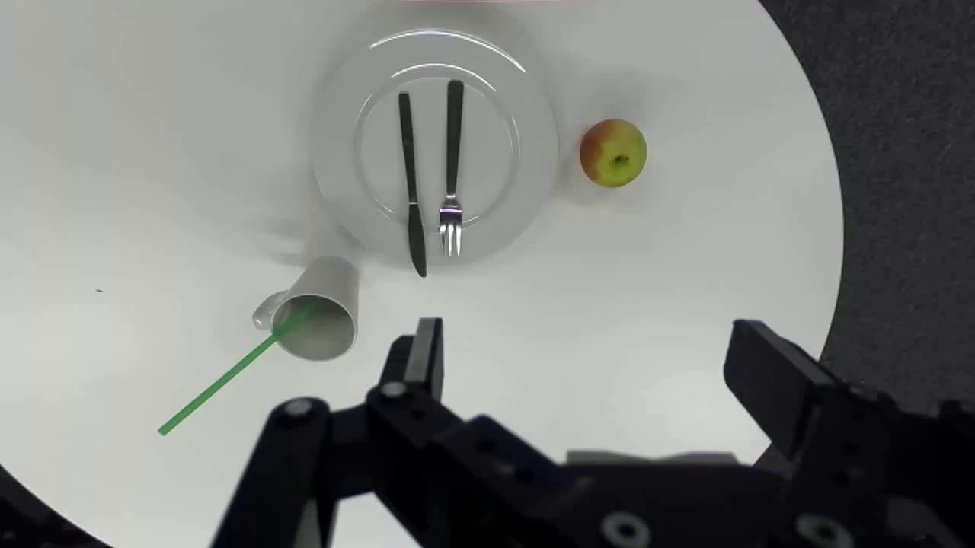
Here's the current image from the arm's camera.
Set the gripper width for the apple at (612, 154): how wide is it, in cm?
6.8 centimeters
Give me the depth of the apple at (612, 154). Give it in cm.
51.9 centimeters
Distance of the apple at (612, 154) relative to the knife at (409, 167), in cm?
21.2 centimeters
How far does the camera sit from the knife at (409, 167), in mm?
561 millimeters
